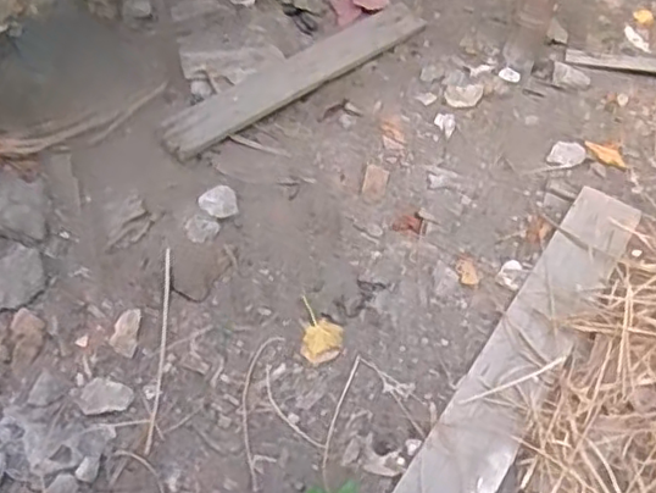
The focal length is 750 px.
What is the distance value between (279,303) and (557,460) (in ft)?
1.518

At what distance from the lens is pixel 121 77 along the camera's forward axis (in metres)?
1.390

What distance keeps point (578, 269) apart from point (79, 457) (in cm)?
75.7

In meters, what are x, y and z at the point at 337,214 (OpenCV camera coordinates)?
(0.015, -0.053, 1.220)

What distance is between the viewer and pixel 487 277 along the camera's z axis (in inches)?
45.33

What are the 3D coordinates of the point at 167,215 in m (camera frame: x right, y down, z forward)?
(-0.258, -0.050, 1.216)

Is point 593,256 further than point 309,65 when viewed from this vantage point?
No

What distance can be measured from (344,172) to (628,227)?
473mm

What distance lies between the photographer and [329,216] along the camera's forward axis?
3.993 ft

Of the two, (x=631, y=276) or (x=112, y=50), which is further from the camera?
(x=112, y=50)

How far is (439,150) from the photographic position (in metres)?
1.315

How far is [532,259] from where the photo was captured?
1.178 m

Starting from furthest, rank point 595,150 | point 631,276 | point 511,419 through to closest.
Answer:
1. point 595,150
2. point 631,276
3. point 511,419

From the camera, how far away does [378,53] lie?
1.445 meters

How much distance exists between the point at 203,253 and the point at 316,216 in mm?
191

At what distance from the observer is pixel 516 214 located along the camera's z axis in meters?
1.235

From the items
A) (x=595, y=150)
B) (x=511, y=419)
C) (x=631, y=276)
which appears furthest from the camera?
(x=595, y=150)

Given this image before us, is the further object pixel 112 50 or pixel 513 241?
pixel 112 50

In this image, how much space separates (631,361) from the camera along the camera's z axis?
99.5 centimetres

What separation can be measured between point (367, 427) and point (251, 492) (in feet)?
0.564

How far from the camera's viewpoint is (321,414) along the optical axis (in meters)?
1.015

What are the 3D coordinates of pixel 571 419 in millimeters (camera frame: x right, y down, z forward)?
(312, 222, 949)

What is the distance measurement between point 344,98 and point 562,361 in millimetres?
632
